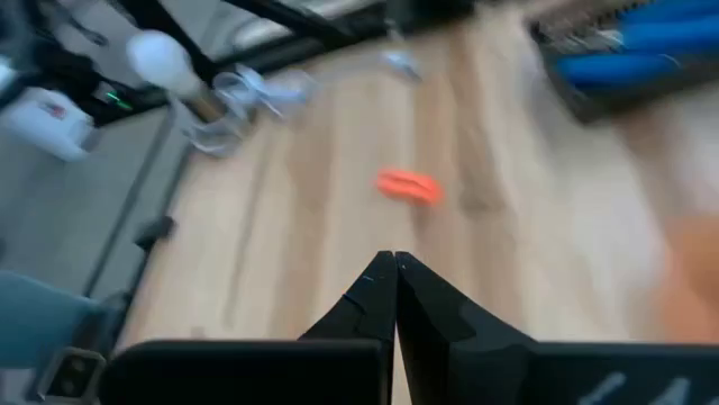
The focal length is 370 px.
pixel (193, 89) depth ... 45.6 cm.
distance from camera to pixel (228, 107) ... 49.9 cm.
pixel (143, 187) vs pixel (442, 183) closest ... Pixel (442, 183).
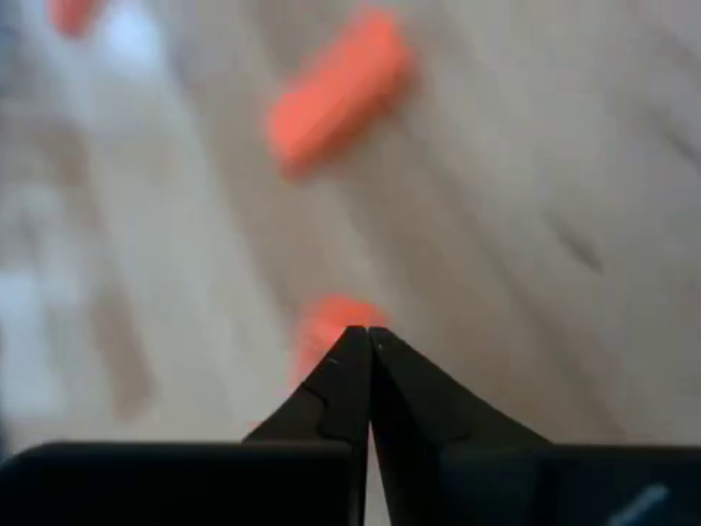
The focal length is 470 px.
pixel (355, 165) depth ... 14.5 cm.
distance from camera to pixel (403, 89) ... 13.4 cm.
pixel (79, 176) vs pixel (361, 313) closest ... Pixel (361, 313).
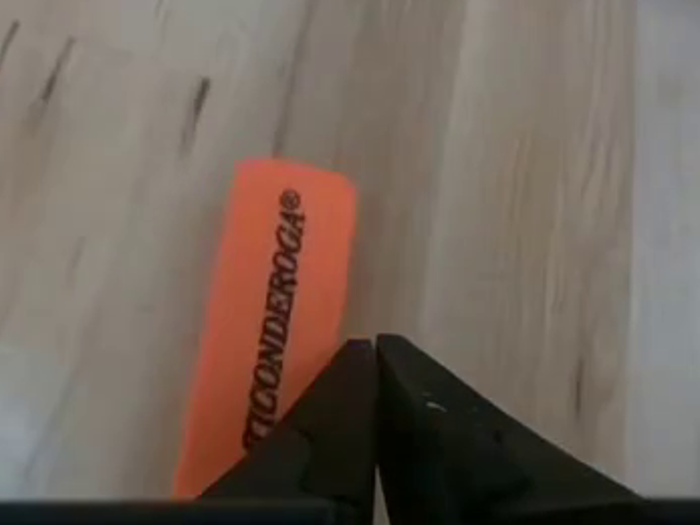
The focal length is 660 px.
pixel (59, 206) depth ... 11.0 cm.
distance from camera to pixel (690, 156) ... 15.6 cm.
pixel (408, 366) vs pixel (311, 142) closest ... Pixel (408, 366).
